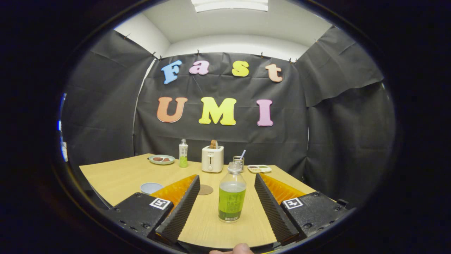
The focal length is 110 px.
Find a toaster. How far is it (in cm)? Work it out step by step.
Position in the image: (212, 158)
Edges: (201, 159), (223, 159)
Size in the image = 223 - 201 = 22 px
Physical size ≈ 13.1 cm
Depth = focal length · physical size / size in the image = 110 · 13.1 / 22 = 65.5 cm
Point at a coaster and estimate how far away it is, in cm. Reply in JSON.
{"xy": [205, 189], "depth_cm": 40.6}
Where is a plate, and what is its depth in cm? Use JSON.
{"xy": [161, 161], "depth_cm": 66.7}
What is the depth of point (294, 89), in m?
0.918
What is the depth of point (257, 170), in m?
0.646
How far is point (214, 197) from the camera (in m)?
0.351
